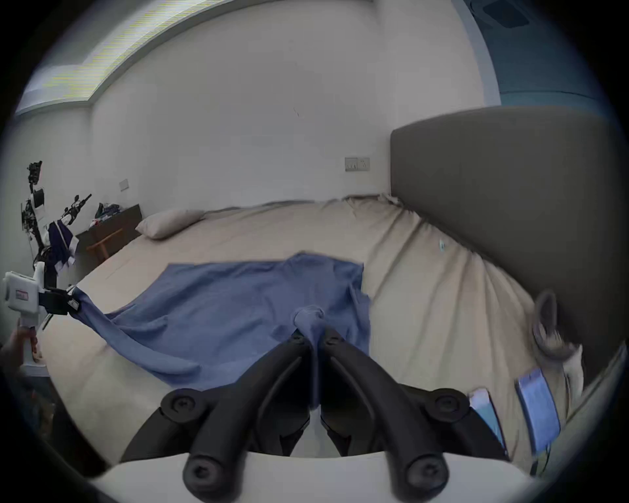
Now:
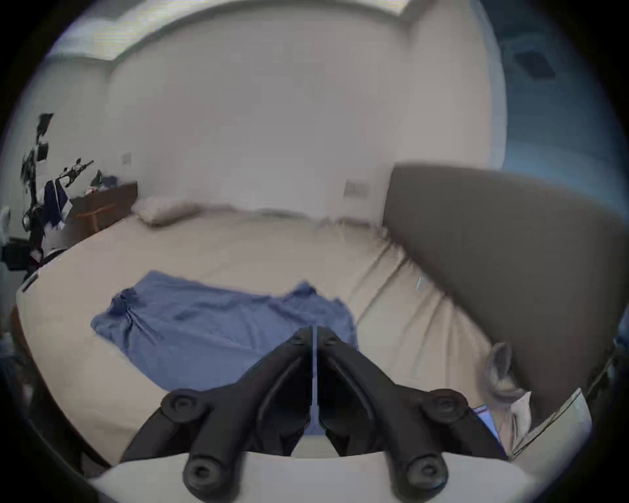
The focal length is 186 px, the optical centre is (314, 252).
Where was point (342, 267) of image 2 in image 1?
[354, 238]
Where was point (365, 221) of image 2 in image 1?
[373, 194]
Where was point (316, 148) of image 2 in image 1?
[306, 129]
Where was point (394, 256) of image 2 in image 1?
[409, 221]
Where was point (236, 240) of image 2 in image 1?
[240, 233]
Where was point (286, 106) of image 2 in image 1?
[267, 96]
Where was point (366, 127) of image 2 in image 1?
[352, 98]
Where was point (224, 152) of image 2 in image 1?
[217, 154]
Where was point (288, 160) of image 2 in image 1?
[281, 147]
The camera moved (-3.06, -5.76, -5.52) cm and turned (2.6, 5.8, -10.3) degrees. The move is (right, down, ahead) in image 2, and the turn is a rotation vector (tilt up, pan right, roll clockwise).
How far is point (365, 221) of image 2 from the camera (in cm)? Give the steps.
Same point in image 1: (373, 194)
Lens distortion: small
Corrected for the turn = (373, 194) rotated by (-2.6, -5.8, 10.3) degrees = (361, 214)
Parallax in y = 214 − 221 = -7 px, too small to triangulate
Depth ≈ 141.5 cm
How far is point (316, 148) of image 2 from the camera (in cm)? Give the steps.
Same point in image 1: (306, 129)
Lens distortion: too large to triangulate
Depth ≈ 118.0 cm
